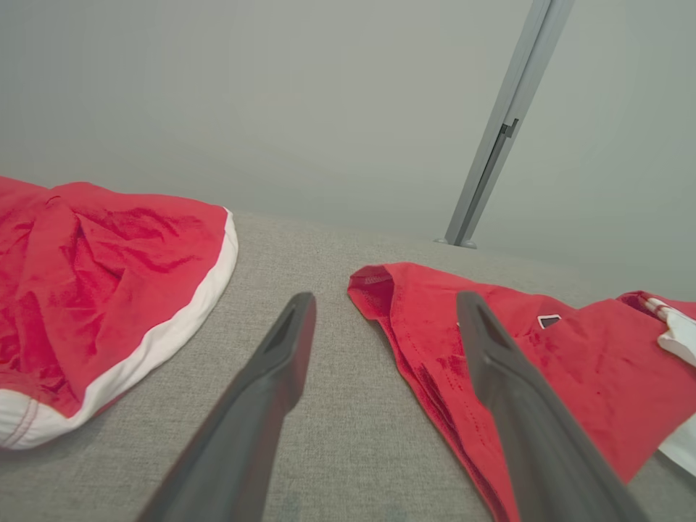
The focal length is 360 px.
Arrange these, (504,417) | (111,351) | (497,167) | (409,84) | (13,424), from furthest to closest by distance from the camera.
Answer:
(497,167), (409,84), (111,351), (13,424), (504,417)

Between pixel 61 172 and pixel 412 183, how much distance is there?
23.32 inches

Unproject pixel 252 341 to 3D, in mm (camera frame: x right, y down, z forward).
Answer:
(-58, 50, 226)

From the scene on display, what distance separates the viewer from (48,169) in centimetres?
62.9

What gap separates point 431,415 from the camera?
0.643 ft

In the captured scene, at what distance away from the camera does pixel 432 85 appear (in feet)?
1.922

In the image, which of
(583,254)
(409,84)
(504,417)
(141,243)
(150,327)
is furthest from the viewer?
(583,254)

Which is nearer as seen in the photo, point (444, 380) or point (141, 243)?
point (444, 380)

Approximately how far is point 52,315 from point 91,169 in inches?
21.22

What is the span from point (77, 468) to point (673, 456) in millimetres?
324

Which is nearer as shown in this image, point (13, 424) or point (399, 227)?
point (13, 424)

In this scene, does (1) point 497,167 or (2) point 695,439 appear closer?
(2) point 695,439

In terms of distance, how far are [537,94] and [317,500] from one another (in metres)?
0.703

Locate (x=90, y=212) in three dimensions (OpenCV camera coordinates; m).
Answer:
(-0.191, -0.036, 0.286)

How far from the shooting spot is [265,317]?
246 millimetres

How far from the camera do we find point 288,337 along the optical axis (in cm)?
8.8

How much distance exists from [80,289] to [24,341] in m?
0.043

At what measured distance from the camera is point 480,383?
0.080 meters

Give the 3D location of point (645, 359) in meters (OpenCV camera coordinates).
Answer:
(0.203, 0.068, 0.213)

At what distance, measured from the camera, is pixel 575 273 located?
0.442 m

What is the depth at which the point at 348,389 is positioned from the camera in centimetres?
20.7

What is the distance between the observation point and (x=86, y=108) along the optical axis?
58.5 centimetres

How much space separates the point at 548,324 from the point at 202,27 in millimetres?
597
